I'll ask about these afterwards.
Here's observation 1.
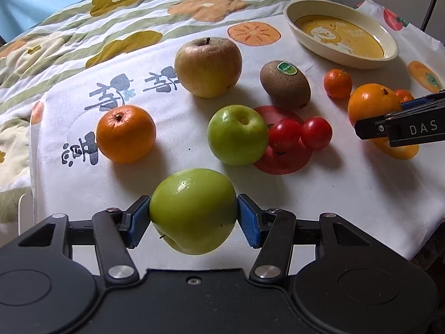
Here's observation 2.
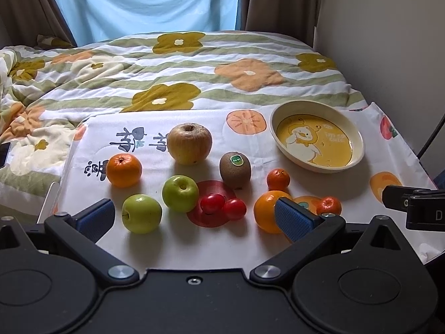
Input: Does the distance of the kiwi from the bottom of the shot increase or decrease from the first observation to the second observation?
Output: decrease
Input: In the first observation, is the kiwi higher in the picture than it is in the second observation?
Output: yes
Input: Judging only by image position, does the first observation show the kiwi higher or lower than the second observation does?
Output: higher
